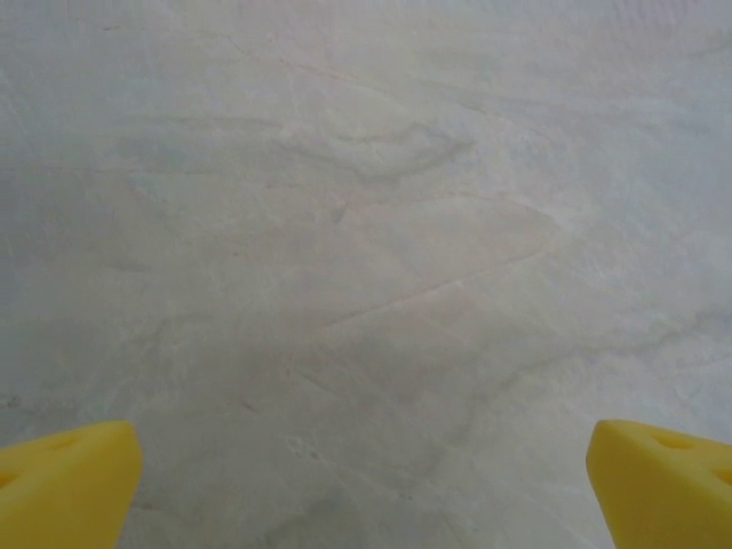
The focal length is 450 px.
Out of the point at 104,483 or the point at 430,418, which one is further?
the point at 430,418

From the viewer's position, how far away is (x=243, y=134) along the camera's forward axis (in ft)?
0.71

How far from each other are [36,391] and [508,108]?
9.80 inches

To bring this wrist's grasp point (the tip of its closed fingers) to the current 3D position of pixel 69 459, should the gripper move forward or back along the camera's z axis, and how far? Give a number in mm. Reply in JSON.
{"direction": "back", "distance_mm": 20}

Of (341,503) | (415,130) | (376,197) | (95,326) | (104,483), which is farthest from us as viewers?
(415,130)

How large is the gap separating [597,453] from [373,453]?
7.6 centimetres

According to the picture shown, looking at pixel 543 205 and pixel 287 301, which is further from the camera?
pixel 543 205

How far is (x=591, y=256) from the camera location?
19.8 centimetres

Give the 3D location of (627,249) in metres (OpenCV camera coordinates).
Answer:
(0.121, -0.012, 0.202)

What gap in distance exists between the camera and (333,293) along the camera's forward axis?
6.99 inches

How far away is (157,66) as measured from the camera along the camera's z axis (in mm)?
235

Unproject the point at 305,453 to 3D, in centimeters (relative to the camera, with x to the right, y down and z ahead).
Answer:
(-1.8, 5.8, 14.7)

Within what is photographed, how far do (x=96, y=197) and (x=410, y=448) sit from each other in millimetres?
163

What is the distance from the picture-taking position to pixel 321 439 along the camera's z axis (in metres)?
0.15

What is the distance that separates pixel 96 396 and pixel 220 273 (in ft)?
0.20

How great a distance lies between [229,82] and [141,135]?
5.5 centimetres

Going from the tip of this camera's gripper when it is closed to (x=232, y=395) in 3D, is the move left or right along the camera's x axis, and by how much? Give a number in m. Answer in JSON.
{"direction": "left", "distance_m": 0.044}

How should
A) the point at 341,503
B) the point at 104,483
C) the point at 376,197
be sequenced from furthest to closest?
the point at 376,197, the point at 341,503, the point at 104,483

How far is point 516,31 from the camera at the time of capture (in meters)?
0.28

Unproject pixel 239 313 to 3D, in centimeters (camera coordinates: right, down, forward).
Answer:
(-4.5, 1.4, 16.9)

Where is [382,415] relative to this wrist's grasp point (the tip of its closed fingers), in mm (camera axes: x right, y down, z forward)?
(7, 13, 62)

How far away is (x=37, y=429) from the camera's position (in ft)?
0.47

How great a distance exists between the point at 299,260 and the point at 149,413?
0.08 metres

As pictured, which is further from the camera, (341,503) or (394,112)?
(394,112)

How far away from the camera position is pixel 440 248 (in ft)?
0.63

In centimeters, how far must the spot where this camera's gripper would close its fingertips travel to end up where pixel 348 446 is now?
6.1

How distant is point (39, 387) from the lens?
15.0cm
